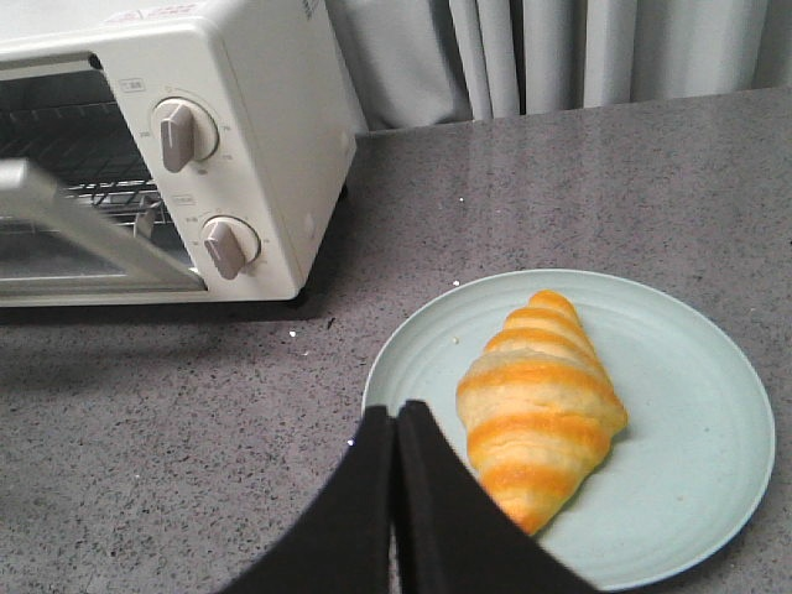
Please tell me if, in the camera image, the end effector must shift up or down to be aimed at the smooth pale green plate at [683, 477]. Down.
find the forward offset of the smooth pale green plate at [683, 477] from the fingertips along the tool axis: 142 mm.
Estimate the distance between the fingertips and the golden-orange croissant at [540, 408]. 185 mm.
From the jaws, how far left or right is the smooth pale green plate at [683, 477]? Right by 138 mm.
